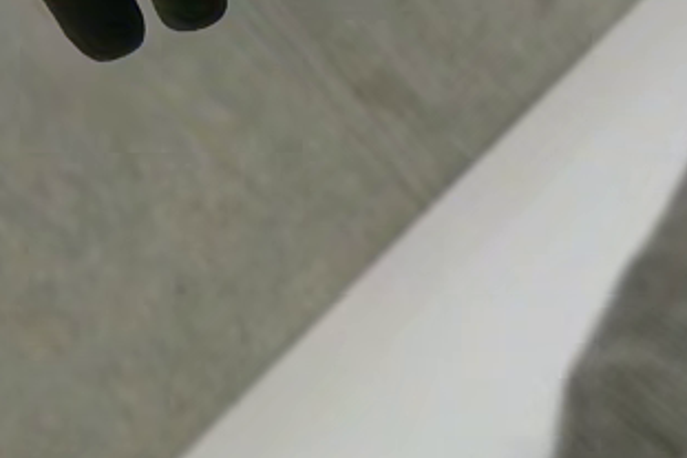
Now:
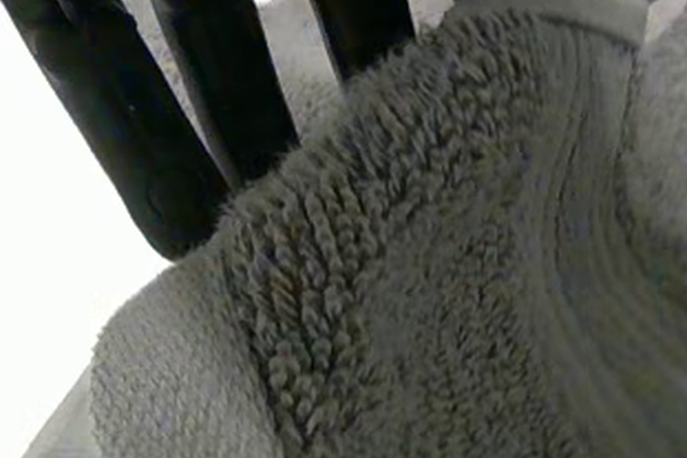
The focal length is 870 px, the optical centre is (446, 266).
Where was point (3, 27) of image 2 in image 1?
[357, 311]
